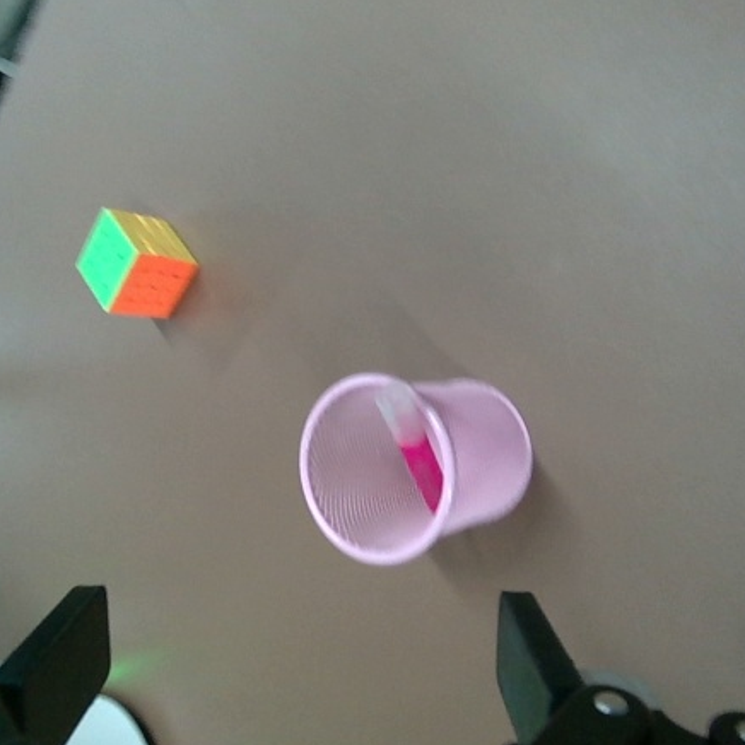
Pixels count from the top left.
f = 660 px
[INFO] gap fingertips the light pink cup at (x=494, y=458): 7.5 in.
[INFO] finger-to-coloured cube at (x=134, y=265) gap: 15.5 in.
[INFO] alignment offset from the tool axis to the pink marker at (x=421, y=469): 1.9 in right and 0.0 in up.
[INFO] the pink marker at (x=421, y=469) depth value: 13.4 in.
